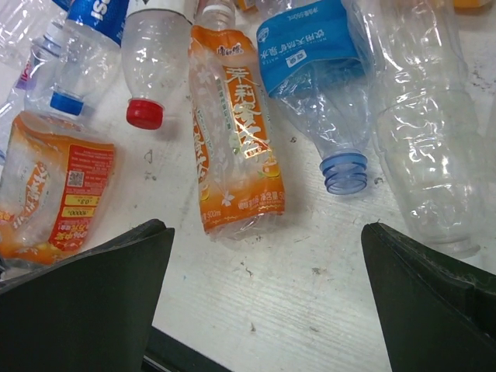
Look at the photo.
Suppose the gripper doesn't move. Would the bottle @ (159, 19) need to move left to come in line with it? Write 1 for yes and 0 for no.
0
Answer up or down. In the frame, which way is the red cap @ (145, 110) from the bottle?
down
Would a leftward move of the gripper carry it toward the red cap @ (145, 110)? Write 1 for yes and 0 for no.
1
